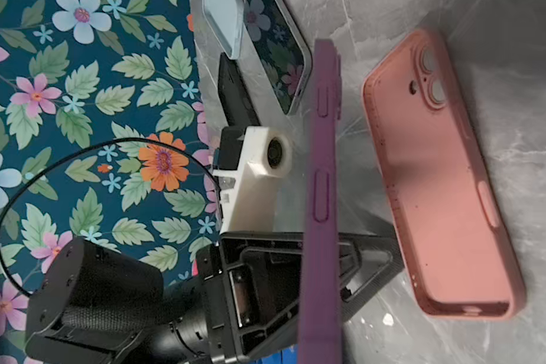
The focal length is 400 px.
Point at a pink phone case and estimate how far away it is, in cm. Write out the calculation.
Pixel: (461, 263)
Edge pixels: (391, 52), (479, 318)
Apparent size = √((479 − 391)² + (318 − 52)²) = 280 px
Actual size ≈ 15.3 cm
Distance from the camera = focal length × actual size / apparent size = 400 × 15.3 / 280 = 21.9 cm
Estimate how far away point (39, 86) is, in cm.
67.4
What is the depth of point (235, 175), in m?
0.277
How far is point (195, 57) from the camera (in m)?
0.718
